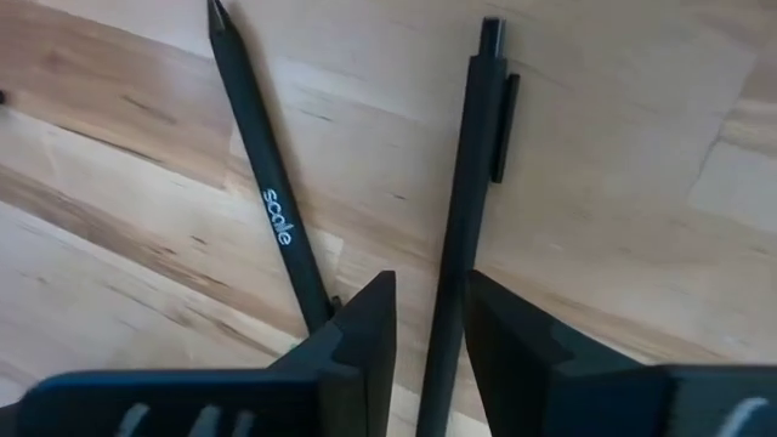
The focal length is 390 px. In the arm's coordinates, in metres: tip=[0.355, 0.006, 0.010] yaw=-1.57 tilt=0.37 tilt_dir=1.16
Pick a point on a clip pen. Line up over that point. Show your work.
Clip pen: pixel (470, 182)
Going straight down, the gripper lands at: (443, 271)
Offset right in the image ≈ 0.007 m
Offset up in the image ≈ 0.028 m
Image right, in the arm's axes = (cos(yaw), sin(yaw)) = (cos(-1.57), sin(-1.57)) = (0.001, -1.000)
Image up, in the arm's axes = (-sin(yaw), cos(yaw)) = (1.000, 0.001)
Move = offset right * image right + offset up * image up = 0.007 * (0.001, -1.000) + 0.028 * (1.000, 0.001) = (0.028, -0.007) m
Target = tip + move = (0.355, 0.006) + (0.028, -0.007) = (0.383, -0.001) m
Distance to move = sqrt(0.028^2 + (-0.007)^2) = 0.029 m
Lined up before moving (within 0.02 m)? 0.029 >= 0.02, so no
